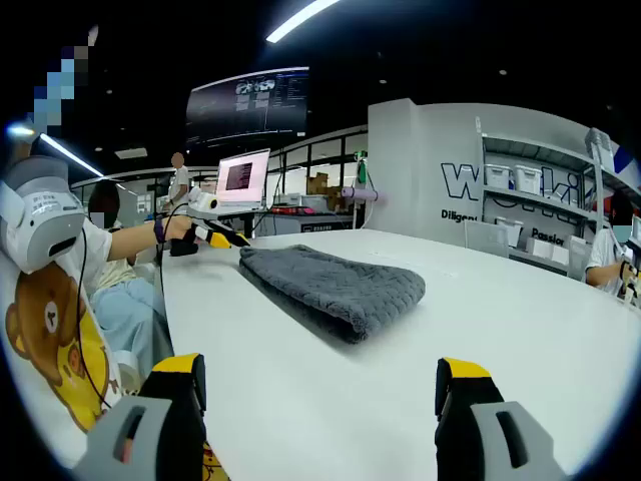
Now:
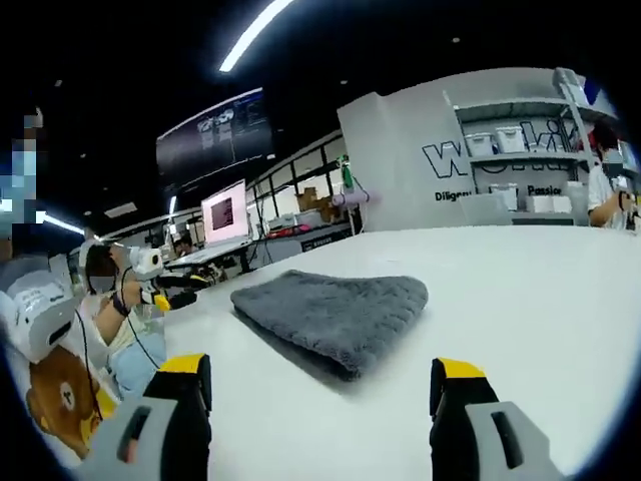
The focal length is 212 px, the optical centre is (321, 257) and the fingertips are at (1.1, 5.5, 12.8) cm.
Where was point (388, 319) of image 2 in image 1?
[394, 299]
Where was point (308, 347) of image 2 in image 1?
[320, 307]
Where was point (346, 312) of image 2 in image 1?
[353, 287]
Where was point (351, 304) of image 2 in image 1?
[357, 282]
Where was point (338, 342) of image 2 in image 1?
[351, 306]
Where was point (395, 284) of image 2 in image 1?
[400, 273]
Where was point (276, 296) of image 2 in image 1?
[286, 262]
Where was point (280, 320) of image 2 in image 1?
[291, 282]
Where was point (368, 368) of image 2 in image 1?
[372, 333]
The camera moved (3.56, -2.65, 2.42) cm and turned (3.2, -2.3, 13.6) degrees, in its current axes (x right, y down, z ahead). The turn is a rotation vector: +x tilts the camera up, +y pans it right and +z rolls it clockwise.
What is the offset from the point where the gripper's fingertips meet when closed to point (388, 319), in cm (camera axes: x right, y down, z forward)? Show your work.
Match in image 1: (394, 299)
Lens distortion: too large to triangulate
Estimated depth: about 21.2 cm
Right of the camera: about 7.1 cm
Down from the camera: about 6.7 cm
Offset = (right, down, depth) - fingertips = (7.1, 6.7, 21.2) - (1.1, 5.5, 12.8) = (6.0, 1.2, 8.4) cm
Between the fingers? no
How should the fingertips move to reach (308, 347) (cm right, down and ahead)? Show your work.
Match in image 1: (320, 307)
Lens distortion: small
Corrected for the turn = (320, 307) rotated by (-3.2, 2.3, -13.6) degrees = (342, 317)
Parallax in x = 342 - 308 = 34 px
Pixels from centre = 342 - 321 = 21 px
Depth = (focal length * move right - pixels from centre * move ahead) / parallax = (212 * 3.56 - 21 * 2.42) / 34 = (754.72 - 50.82) / 34 = 703.9 / 34 = 20.7 cm
Right of the camera: about -1.4 cm
Down from the camera: about 9.4 cm
Offset = (right, down, depth) - fingertips = (-1.4, 9.4, 20.7) - (1.1, 5.5, 12.8) = (-2.5, 3.9, 7.9) cm
Between the fingers? no
